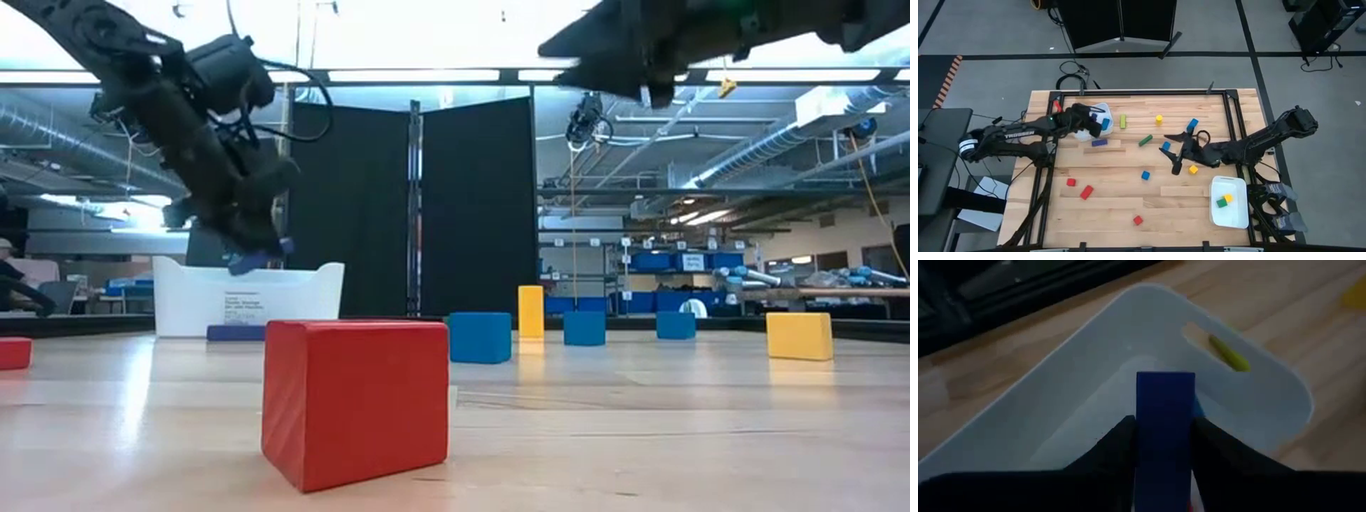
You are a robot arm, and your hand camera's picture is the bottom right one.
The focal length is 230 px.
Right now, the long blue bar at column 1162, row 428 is 0.02 meters from the gripper tips.
